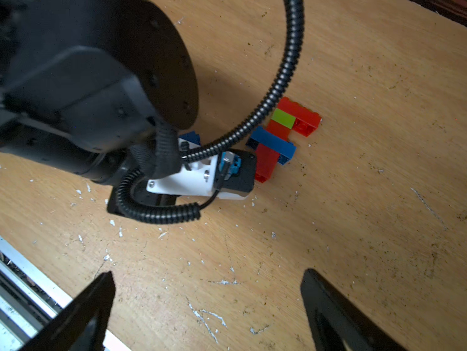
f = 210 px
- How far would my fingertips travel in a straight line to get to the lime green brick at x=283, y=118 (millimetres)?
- 254 millimetres
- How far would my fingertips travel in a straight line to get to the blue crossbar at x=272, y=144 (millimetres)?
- 224 millimetres
